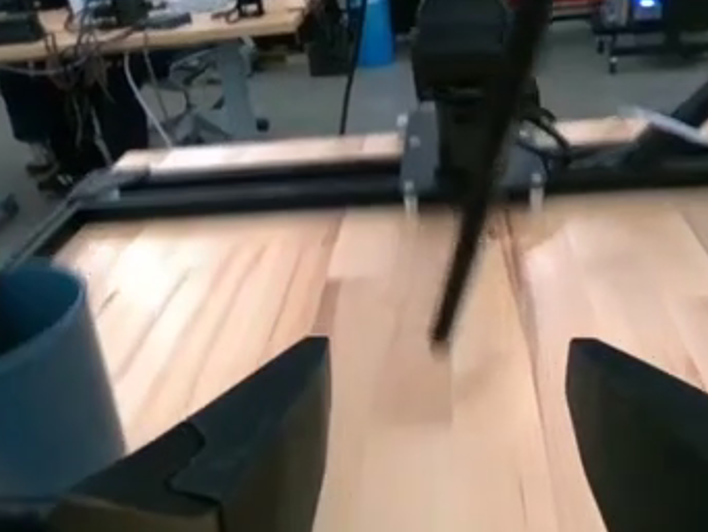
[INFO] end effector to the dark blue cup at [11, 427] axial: 11.7 cm
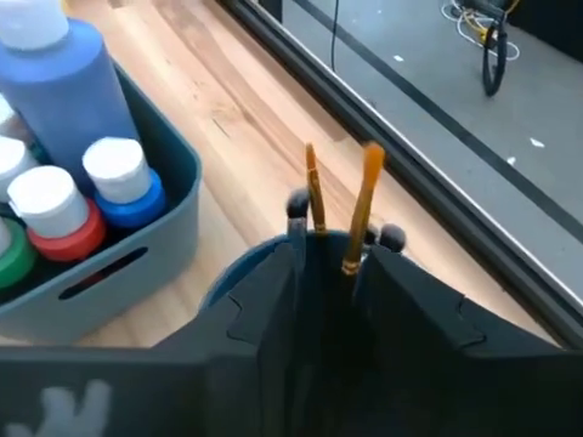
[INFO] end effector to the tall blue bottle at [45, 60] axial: 8.1 cm
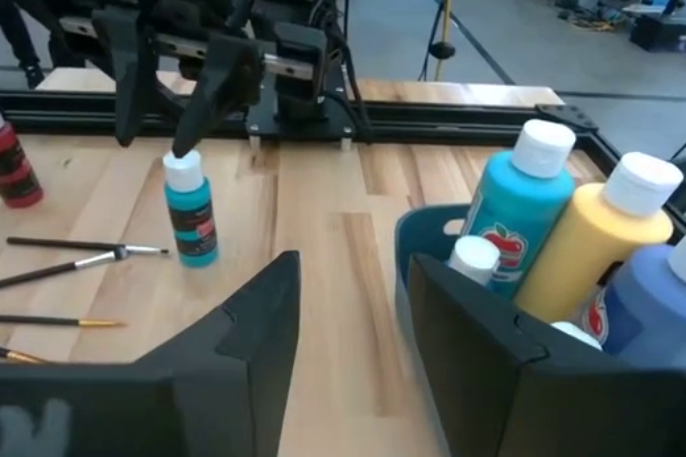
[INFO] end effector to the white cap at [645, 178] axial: 10.4 cm
